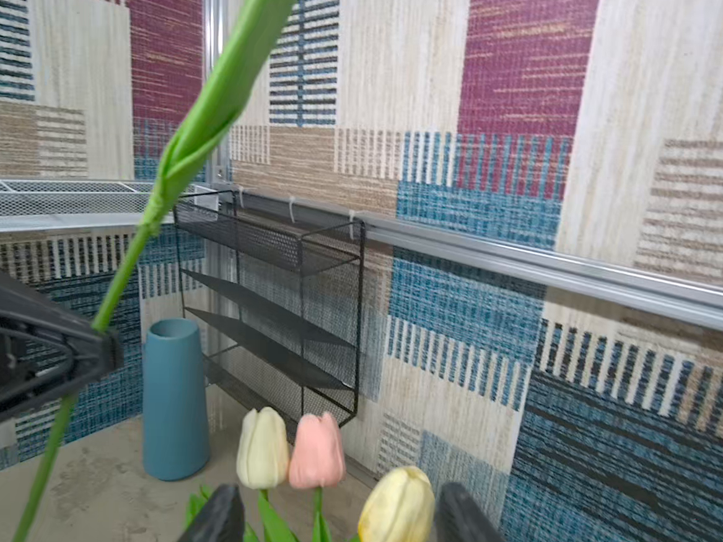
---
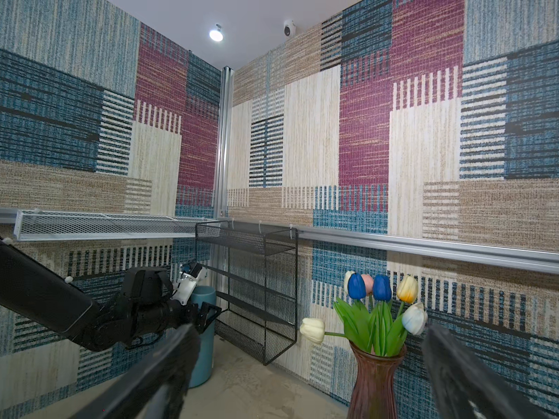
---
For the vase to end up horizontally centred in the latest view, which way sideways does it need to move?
left

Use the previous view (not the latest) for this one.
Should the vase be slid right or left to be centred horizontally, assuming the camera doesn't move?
right

